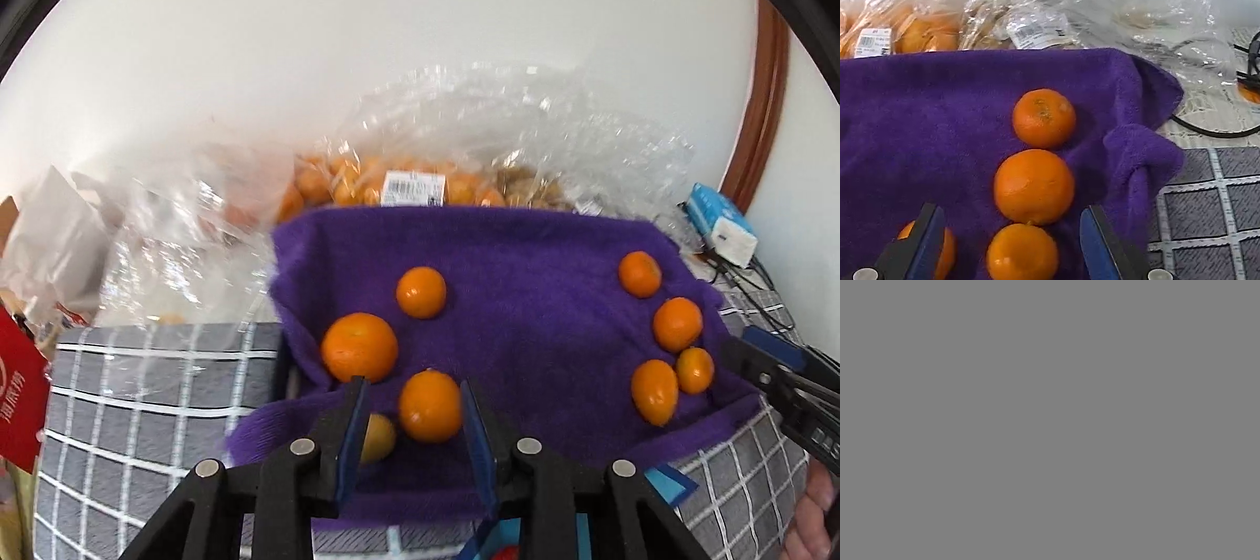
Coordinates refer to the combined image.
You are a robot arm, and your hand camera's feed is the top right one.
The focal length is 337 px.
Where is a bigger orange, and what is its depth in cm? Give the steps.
Location: (1033, 187)
Opposite edges: (994, 180), (1074, 193)
Apparent span = √((1074 - 994)² + (193 - 180)²) = 81 px
True span ≈ 4.2 cm
Distance from the camera = focal length × true span / apparent span = 337 × 4.2 / 81 = 17.5 cm
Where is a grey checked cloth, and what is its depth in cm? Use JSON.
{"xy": [1251, 247], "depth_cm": 14.6}
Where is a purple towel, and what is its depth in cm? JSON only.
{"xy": [918, 116], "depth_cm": 26.5}
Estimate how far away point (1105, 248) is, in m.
0.087
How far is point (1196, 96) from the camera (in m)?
0.247
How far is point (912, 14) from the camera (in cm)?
33.5
